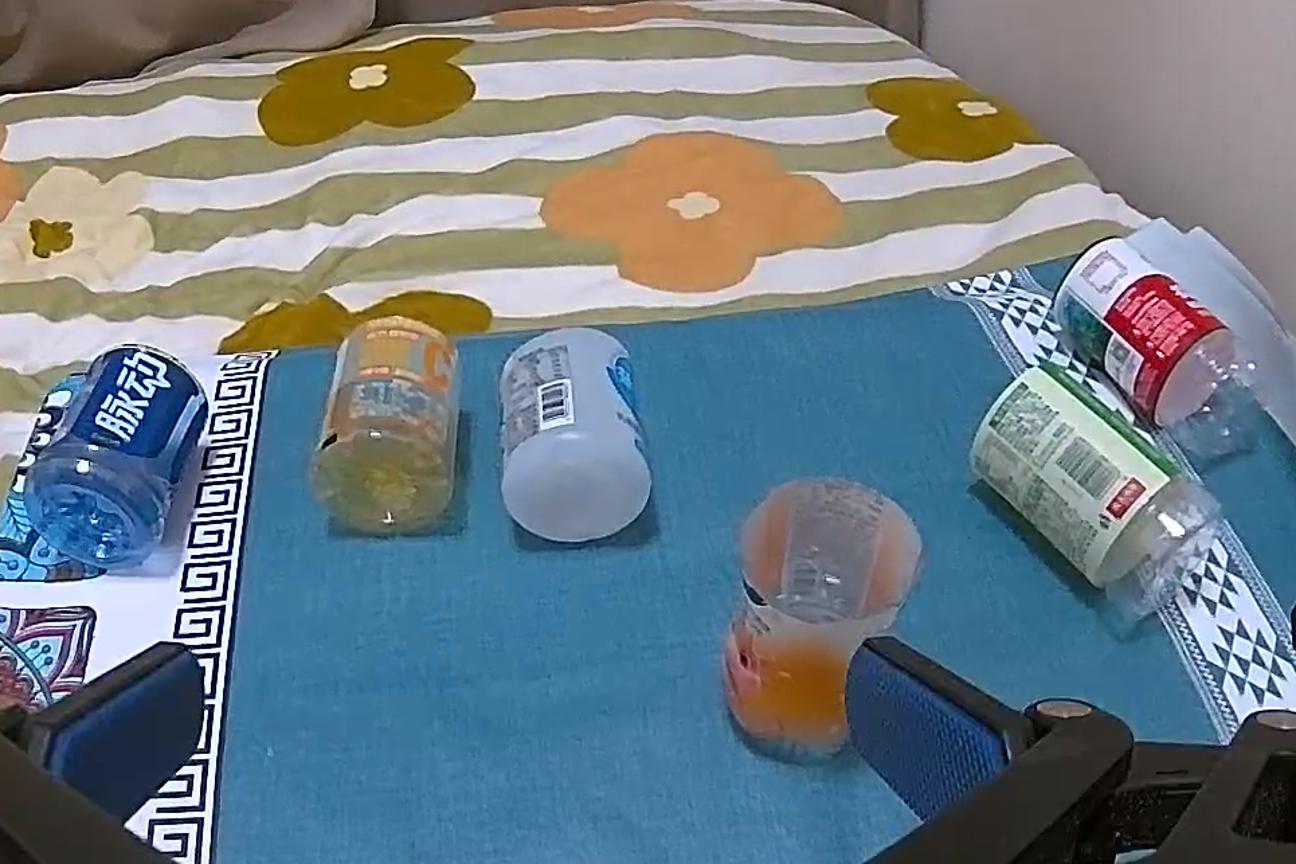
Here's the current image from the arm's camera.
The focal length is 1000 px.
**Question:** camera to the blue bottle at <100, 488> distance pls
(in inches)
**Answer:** 15.0 in

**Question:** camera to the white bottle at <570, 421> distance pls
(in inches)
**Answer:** 15.2 in

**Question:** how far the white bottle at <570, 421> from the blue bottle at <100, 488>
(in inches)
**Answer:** 7.6 in

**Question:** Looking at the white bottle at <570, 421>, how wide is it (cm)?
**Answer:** 5.5 cm

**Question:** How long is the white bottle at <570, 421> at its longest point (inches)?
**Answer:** 3.5 in

